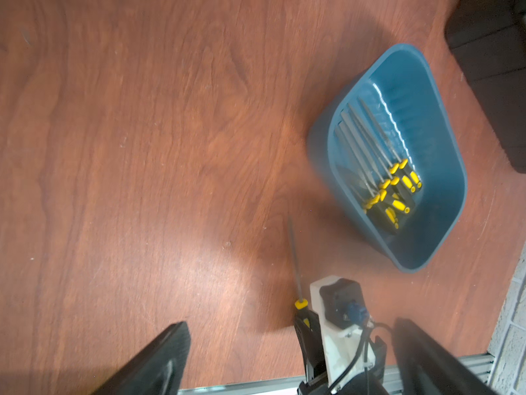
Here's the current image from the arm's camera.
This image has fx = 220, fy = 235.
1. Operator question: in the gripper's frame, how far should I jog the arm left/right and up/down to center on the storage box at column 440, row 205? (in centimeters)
22.3 cm right; 6.9 cm down
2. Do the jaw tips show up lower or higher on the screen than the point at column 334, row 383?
higher
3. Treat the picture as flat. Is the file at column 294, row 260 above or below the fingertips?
above
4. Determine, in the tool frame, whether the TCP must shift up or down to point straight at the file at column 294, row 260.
down
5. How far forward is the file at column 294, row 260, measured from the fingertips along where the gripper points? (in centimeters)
16.7 cm
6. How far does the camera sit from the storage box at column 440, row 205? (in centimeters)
33.5 cm
